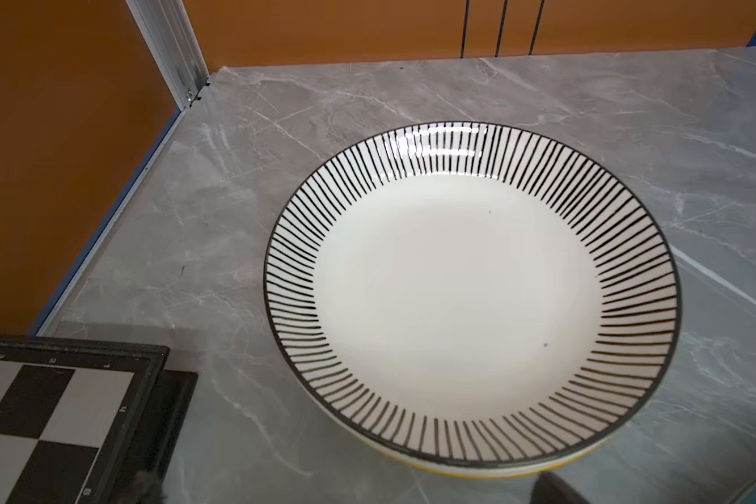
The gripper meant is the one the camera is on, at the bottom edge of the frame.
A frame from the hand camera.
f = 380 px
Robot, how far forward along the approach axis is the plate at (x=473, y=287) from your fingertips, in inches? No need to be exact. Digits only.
5
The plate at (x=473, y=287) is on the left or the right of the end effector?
right
